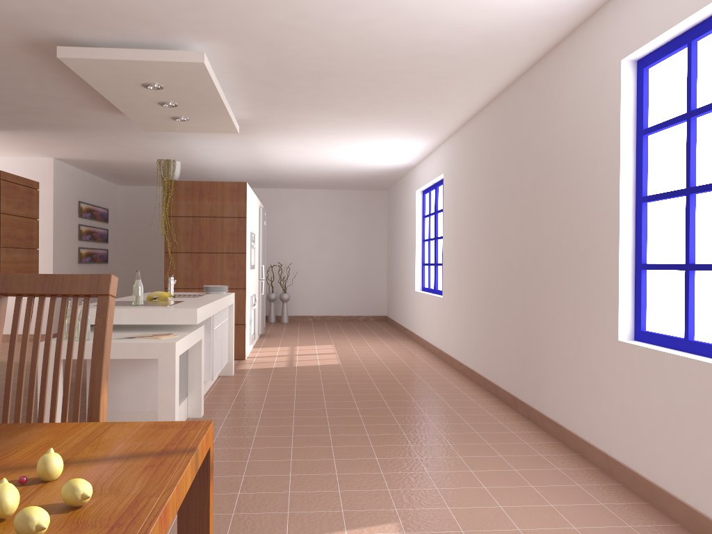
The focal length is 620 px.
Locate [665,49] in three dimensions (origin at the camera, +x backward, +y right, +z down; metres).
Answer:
(-2.91, 1.46, -1.03)

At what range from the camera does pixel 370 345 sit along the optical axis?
26.9 feet

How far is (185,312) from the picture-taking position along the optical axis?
3.91 metres

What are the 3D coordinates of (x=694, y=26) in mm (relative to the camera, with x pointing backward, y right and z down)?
(-2688, 1478, -1050)

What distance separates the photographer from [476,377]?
18.6 ft

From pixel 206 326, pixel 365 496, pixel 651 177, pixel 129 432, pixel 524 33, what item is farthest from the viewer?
pixel 206 326

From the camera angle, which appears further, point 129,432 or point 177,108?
point 177,108

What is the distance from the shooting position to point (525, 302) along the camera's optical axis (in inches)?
176

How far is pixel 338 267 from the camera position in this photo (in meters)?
11.7

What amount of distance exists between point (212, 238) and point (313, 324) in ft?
14.6

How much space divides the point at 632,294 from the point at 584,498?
1043 mm

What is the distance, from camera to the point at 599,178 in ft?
11.0

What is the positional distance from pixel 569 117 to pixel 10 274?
3.21 metres

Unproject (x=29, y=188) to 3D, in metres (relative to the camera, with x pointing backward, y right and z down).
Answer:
(-6.82, -3.61, -0.87)

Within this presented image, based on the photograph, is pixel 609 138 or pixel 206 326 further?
pixel 206 326

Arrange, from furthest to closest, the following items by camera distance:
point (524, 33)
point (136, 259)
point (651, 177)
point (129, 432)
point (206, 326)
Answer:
point (136, 259), point (206, 326), point (524, 33), point (651, 177), point (129, 432)

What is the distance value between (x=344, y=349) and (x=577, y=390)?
14.7 ft

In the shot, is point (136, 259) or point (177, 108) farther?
point (136, 259)

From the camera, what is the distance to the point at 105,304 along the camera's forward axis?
5.15 ft

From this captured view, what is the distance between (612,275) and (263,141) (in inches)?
190

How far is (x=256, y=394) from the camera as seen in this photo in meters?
5.11

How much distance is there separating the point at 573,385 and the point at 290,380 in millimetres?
2832

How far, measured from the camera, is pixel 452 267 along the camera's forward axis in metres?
6.67
